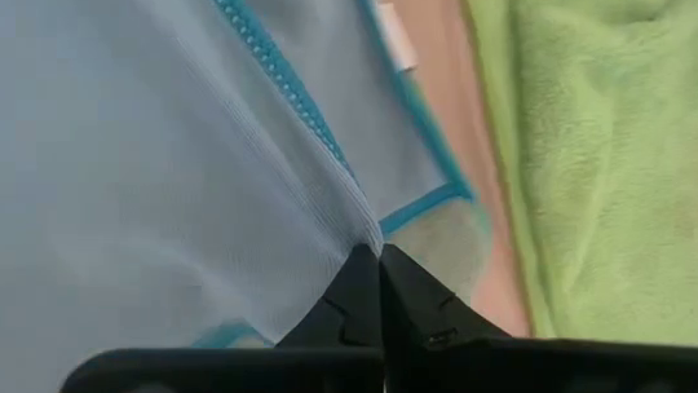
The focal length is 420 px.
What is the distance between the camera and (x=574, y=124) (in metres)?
0.175

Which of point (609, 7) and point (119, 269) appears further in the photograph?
point (609, 7)

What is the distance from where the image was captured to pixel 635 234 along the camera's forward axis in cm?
21.0

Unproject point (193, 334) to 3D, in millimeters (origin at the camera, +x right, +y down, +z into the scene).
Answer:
(-56, 50, 149)

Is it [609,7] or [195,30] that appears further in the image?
[609,7]

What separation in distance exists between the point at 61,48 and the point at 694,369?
0.160 metres

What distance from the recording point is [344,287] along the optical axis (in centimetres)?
8.0

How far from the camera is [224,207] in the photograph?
0.146 m

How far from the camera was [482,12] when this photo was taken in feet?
0.561

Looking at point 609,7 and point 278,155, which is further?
point 609,7

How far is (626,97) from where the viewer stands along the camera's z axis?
19.1 centimetres

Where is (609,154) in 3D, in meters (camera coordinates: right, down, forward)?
(0.114, -0.019, 0.189)

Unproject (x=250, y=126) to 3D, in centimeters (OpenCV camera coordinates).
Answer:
(-3.4, -2.4, 14.1)

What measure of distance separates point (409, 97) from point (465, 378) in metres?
0.122

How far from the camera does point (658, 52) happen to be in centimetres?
18.1

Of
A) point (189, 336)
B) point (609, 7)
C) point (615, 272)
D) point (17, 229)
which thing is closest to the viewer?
point (17, 229)

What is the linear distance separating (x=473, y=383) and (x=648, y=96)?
20.8 centimetres

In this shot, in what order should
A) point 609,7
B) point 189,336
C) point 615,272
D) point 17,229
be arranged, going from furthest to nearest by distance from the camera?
point 615,272
point 609,7
point 189,336
point 17,229

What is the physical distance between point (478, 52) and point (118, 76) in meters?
0.136

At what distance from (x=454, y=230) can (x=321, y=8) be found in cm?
9.8

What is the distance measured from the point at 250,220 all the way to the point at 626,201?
176 millimetres

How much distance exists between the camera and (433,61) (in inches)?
6.66

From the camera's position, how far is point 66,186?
130 millimetres
